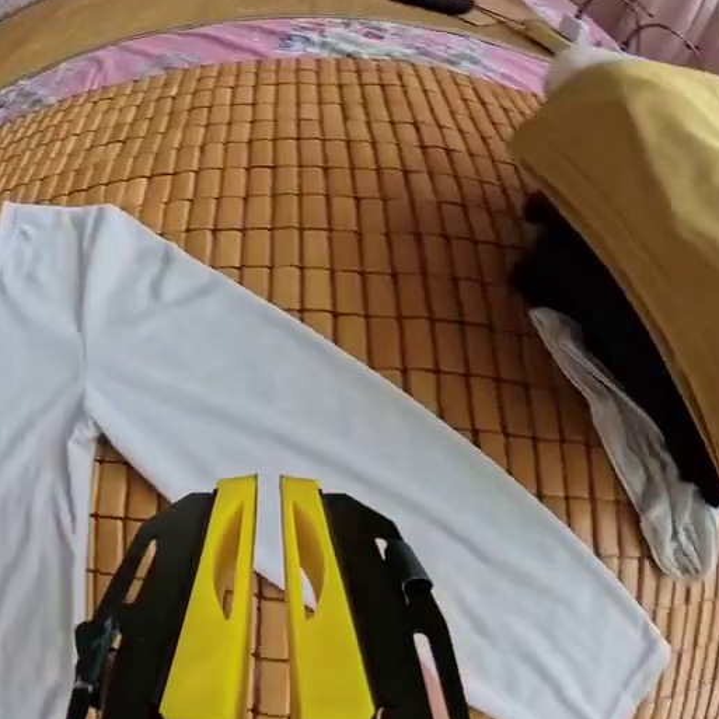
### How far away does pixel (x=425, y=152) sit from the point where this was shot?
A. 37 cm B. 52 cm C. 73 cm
A

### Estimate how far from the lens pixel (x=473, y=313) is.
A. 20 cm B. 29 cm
B

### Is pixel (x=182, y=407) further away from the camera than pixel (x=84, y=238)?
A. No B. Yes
A

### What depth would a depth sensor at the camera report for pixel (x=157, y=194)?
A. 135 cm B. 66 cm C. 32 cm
C

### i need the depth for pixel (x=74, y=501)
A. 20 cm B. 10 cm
A

